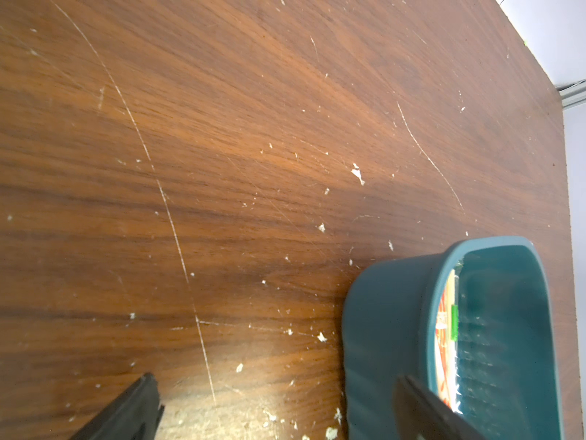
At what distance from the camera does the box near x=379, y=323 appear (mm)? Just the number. 130
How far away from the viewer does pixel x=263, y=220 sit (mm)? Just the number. 143
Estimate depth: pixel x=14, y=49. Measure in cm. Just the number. 9.1
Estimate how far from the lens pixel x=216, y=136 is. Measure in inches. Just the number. 5.2
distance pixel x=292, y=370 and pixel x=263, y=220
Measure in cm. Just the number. 8.4
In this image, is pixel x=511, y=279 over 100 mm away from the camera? yes
